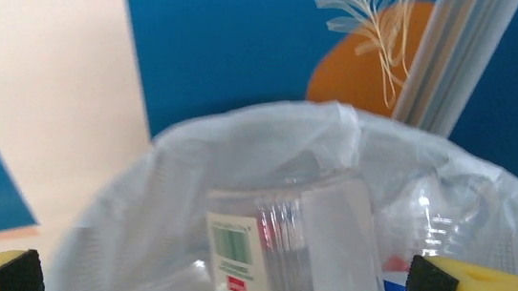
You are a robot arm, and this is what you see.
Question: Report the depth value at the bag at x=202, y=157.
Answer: approx. 24.5 cm

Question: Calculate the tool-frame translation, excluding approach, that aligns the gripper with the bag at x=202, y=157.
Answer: left by 1.4 cm, down by 5.0 cm

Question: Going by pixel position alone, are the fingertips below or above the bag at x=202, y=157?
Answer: below

